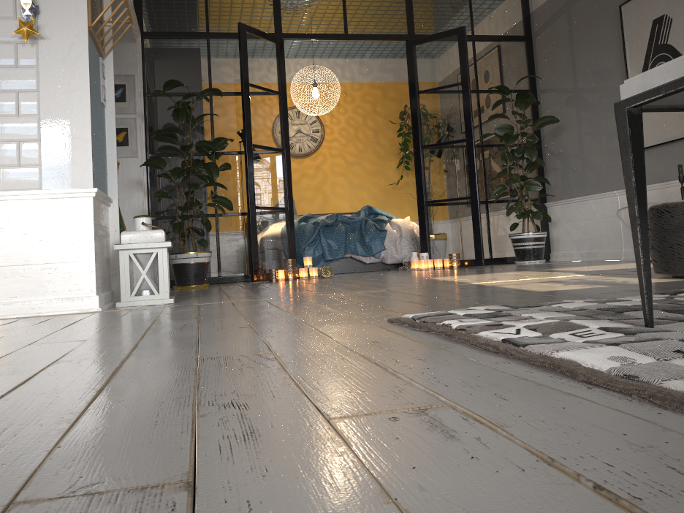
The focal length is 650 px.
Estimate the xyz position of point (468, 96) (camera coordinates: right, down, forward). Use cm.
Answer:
(120, -153, 608)

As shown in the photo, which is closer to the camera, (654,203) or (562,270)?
(562,270)

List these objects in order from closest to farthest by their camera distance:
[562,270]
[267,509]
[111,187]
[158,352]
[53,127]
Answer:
1. [267,509]
2. [158,352]
3. [53,127]
4. [111,187]
5. [562,270]

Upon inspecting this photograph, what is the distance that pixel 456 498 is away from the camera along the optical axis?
1.75 ft

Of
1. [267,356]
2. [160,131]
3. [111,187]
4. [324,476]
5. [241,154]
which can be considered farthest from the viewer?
[241,154]

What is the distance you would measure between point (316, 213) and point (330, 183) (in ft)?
1.55

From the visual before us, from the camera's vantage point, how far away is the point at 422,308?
220 cm

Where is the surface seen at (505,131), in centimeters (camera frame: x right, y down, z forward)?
(150, -115, 588)

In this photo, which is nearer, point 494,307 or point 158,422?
point 158,422

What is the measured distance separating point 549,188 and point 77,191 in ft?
16.2

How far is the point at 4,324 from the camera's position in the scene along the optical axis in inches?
106

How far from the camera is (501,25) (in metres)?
6.64

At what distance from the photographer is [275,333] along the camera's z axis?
174cm

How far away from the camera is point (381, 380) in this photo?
1.03 metres

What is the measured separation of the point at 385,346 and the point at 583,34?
213 inches

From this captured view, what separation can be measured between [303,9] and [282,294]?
144 inches

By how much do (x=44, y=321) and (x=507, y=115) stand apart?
522cm

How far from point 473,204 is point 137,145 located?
10.3 ft

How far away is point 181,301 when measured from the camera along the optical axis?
11.6 feet

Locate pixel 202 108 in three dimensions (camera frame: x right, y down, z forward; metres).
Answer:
(-1.31, -1.39, 5.98)

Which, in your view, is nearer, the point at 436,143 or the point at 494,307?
the point at 494,307

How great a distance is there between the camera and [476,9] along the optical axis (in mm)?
6584

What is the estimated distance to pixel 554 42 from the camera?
630 centimetres
